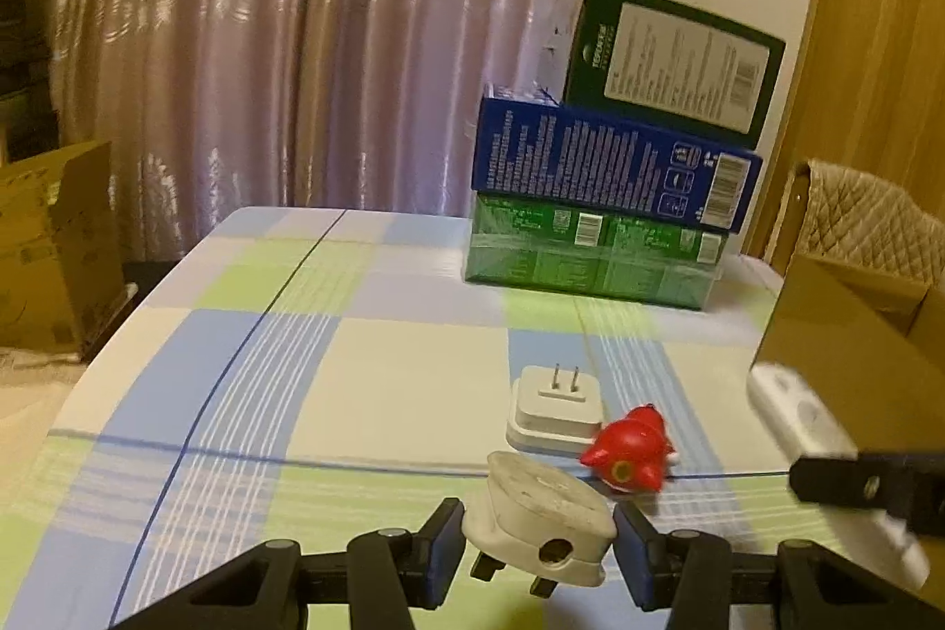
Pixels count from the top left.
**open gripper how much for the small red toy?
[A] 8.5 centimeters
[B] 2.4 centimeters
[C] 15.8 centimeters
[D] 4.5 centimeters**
D

